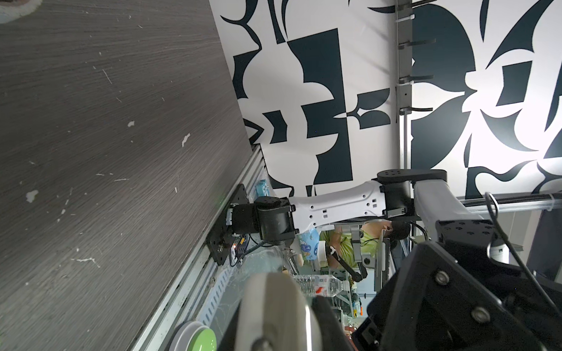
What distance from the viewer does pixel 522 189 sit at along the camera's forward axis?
0.708 metres

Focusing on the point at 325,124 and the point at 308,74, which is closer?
the point at 308,74

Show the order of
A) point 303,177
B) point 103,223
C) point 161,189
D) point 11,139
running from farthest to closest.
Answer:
point 303,177 → point 161,189 → point 103,223 → point 11,139

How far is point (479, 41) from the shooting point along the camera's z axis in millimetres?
570

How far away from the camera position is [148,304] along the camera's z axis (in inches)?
12.49

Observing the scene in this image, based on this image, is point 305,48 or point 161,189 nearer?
point 161,189

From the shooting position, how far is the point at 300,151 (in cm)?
78.5

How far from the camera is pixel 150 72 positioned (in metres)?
0.365

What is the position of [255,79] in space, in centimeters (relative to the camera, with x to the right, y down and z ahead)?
(-7.4, -26.3, 70.4)

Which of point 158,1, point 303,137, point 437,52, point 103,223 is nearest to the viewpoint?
point 103,223

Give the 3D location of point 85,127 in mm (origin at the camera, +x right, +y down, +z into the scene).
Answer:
(-215, -50, 263)

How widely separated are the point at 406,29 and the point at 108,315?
0.735 metres

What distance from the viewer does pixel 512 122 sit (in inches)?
25.02

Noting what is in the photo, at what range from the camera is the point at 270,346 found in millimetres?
60

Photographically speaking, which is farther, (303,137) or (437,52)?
(303,137)

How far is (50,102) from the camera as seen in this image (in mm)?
234

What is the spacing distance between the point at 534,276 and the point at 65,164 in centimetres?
44.5

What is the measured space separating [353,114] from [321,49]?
191mm

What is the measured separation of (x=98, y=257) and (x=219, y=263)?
0.239 metres

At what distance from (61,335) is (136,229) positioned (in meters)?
0.116

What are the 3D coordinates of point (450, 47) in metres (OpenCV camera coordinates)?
(0.417, -0.293, 0.586)

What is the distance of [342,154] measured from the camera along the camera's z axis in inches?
29.99

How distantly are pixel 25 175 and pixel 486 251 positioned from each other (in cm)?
42.4
